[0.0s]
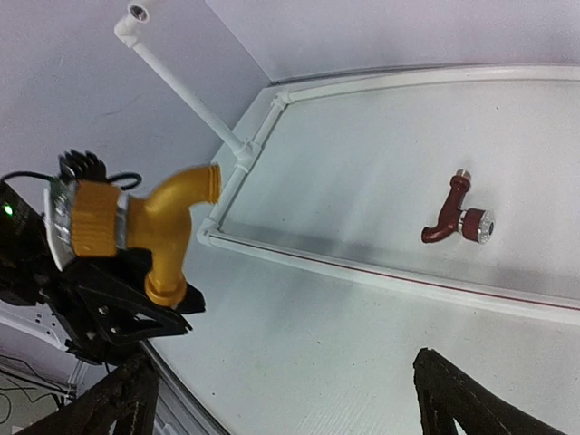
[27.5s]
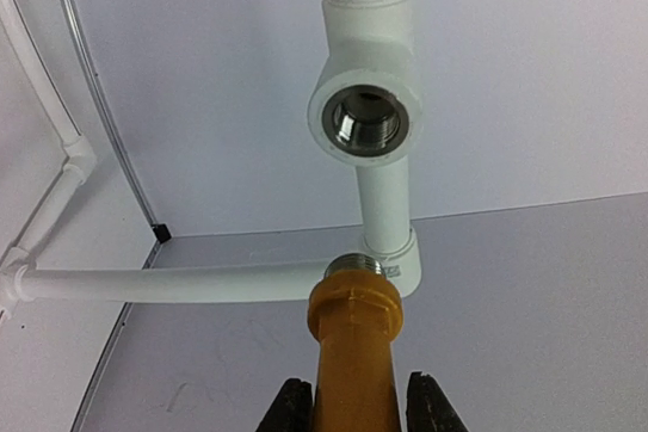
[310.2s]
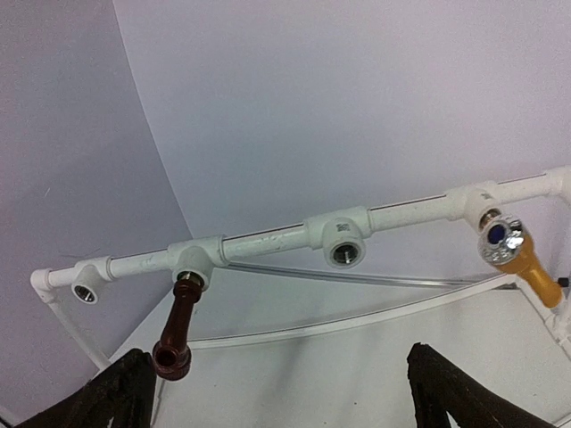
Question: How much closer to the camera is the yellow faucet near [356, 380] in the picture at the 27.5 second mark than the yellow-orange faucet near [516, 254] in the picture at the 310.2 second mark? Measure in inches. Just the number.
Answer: 4

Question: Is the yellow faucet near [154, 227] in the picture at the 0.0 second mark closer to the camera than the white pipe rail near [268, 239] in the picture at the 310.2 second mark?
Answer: yes

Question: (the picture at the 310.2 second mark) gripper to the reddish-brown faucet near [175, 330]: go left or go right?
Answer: left

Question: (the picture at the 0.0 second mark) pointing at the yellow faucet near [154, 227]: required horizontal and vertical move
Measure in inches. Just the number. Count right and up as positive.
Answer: -3, +1

